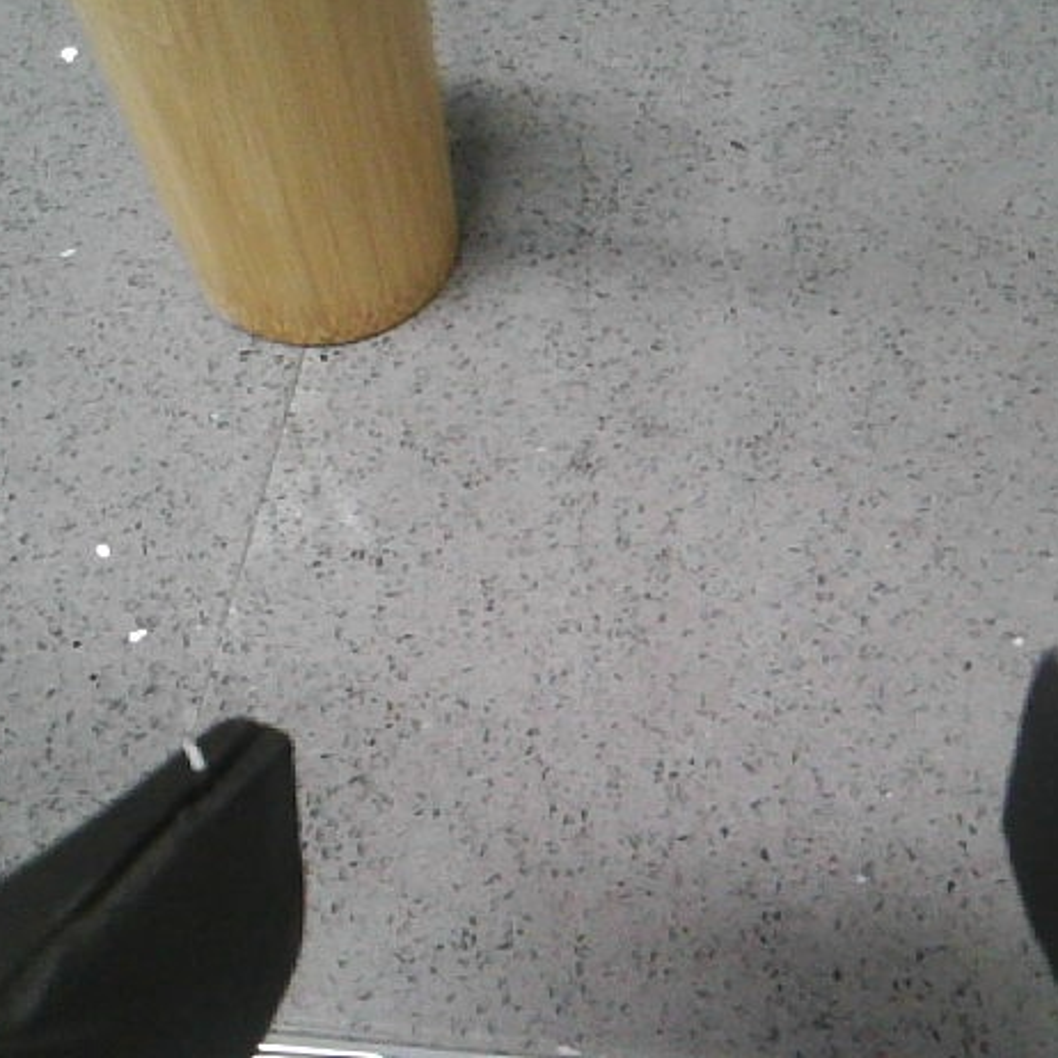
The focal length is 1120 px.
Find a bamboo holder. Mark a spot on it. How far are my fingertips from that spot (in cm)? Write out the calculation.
Where the fingertips would meet: pixel (653, 791), depth ~ 11.7 cm
Bamboo holder: pixel (273, 83), depth ~ 25.0 cm
Ahead = object depth - fingertip depth = 25.0 - 11.7 = 13.3 cm
Right of the fingertips ~ -8.0 cm
Down from the fingertips ~ -12.0 cm
Total distance = sqrt(ahead**2 + right**2 + down**2) = sqrt(13.3**2 + (-8.0)**2 + (-12.0)**2) = 19.6 cm
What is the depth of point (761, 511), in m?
0.303
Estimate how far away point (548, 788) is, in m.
0.264
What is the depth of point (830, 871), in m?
0.255
